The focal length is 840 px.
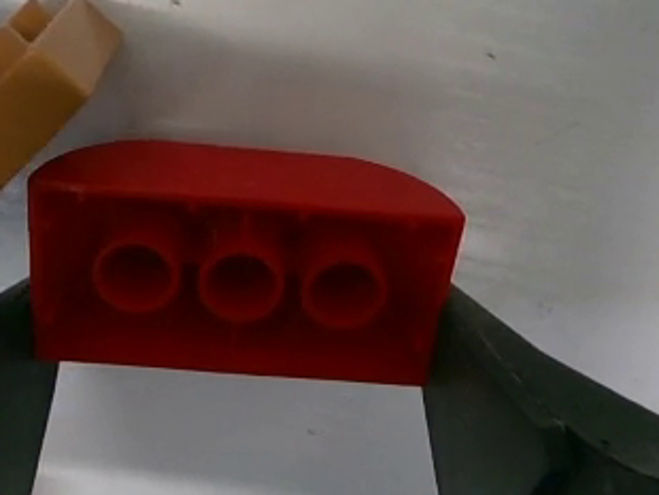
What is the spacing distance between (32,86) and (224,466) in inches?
3.98

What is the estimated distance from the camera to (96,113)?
0.135m

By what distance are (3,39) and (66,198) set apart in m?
0.027

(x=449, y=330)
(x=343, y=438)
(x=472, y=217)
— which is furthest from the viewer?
(x=343, y=438)

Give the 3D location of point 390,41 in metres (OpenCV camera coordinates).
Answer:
(0.010, -0.033, 0.134)

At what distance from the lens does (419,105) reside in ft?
0.459

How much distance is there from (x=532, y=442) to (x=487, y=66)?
72 millimetres

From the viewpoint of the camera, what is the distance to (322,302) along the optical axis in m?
0.129

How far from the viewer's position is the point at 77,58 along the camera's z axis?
0.106 meters

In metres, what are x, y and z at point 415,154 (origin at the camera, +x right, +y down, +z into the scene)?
(0.015, -0.016, 0.145)

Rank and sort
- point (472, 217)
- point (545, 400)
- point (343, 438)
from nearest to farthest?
point (545, 400), point (472, 217), point (343, 438)

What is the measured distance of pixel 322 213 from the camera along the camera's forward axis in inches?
4.82

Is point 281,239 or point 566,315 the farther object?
point 566,315

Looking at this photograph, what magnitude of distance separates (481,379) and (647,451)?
2.9cm

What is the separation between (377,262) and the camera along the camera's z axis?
126mm

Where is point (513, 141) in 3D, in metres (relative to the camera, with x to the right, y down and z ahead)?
(0.031, -0.018, 0.145)

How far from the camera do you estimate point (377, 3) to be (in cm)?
13.1

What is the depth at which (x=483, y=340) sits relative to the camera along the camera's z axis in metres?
0.113

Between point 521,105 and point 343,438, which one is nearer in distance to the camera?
point 521,105

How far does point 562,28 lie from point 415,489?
0.101 meters

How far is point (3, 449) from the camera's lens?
0.375 ft

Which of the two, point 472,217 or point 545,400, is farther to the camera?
point 472,217
